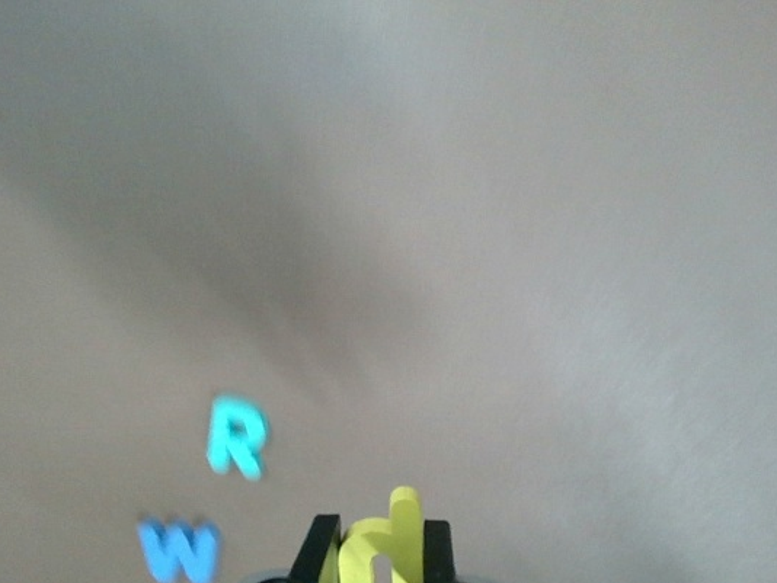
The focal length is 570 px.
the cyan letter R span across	2.7 cm
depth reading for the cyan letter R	27.2 cm
